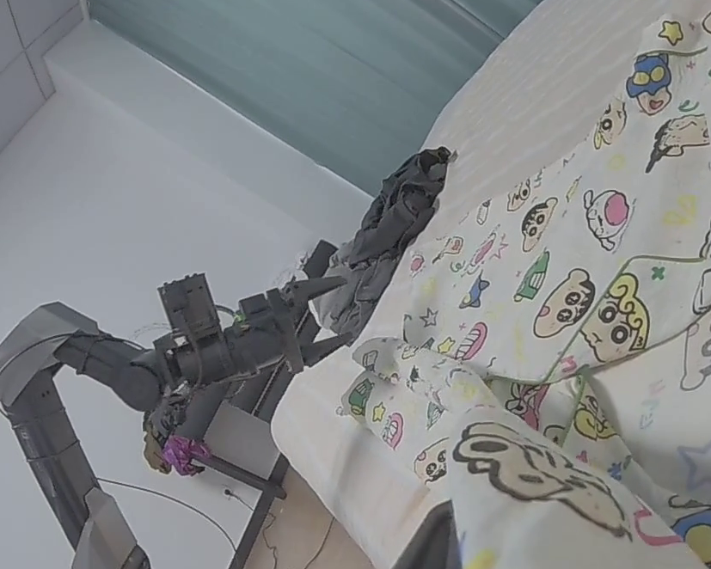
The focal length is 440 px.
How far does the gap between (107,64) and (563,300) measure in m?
3.489

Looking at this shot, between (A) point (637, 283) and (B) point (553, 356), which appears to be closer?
(A) point (637, 283)

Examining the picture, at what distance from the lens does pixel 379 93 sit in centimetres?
219.7

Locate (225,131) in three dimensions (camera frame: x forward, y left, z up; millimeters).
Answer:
(2930, 896, 1006)

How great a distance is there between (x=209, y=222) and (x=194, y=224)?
95 mm

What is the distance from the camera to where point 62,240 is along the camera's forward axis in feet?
8.755

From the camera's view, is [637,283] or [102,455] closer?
[637,283]

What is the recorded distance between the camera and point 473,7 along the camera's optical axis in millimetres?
1566

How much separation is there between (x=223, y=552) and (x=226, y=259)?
1.838m

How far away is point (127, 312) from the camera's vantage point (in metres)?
2.731

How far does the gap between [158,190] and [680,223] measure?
3.063 m

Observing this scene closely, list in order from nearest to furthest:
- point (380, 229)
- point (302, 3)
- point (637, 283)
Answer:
point (637, 283) < point (380, 229) < point (302, 3)

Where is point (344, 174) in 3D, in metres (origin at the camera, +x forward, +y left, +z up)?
(3.026, 0.089, 0.747)

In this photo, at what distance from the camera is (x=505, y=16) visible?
5.034ft

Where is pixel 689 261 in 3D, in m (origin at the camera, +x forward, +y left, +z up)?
(0.179, -0.163, 0.011)

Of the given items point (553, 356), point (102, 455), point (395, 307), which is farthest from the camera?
point (102, 455)

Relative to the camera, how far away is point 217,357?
0.519m

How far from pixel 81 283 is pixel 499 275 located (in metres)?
2.931

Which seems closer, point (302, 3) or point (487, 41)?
point (487, 41)

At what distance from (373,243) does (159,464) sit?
91.39 inches

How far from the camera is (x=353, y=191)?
10.107 feet

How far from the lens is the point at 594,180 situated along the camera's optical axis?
0.973 feet

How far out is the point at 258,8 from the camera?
206.3cm
